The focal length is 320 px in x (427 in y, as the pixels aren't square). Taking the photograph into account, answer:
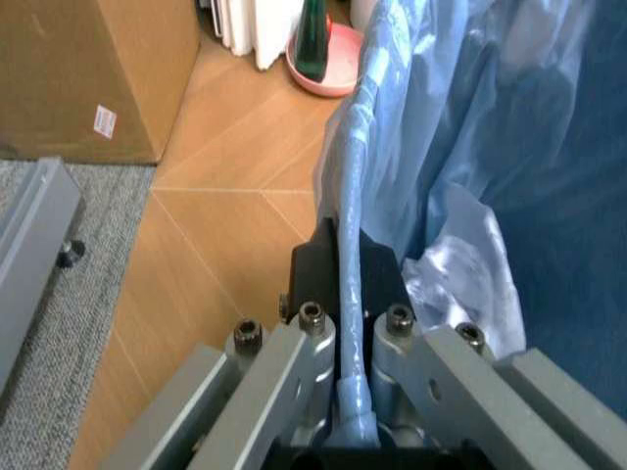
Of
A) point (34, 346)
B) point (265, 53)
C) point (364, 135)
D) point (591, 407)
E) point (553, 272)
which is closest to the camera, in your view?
point (591, 407)

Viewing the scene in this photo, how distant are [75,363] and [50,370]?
3.0 cm

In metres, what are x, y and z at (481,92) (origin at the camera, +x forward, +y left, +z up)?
(0.190, -0.102, 0.065)

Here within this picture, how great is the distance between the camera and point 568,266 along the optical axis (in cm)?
21.2

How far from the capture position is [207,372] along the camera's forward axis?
3.05 inches

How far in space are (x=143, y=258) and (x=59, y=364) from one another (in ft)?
0.49

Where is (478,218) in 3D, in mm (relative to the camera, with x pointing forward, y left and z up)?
(228, -120, 10)

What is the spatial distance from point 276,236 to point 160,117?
276 millimetres

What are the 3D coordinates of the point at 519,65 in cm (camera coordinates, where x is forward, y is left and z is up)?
(17.6, -11.6, 7.2)

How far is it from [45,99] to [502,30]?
616mm

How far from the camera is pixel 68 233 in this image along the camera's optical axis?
20.17 inches

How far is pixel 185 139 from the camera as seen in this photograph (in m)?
0.62

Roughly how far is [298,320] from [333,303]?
1.3 centimetres

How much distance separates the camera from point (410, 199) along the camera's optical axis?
0.22 m

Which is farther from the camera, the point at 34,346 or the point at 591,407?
the point at 34,346

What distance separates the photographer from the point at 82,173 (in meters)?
0.57

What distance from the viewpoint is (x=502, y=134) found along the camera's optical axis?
0.20 m

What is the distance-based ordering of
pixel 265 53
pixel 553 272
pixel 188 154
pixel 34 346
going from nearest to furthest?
1. pixel 553 272
2. pixel 34 346
3. pixel 188 154
4. pixel 265 53

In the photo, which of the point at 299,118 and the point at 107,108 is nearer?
the point at 107,108

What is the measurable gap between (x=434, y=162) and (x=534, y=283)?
104 mm

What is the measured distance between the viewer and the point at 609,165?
17.9cm

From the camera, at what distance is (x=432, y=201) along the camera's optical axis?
0.755 ft

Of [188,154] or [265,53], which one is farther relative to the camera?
[265,53]
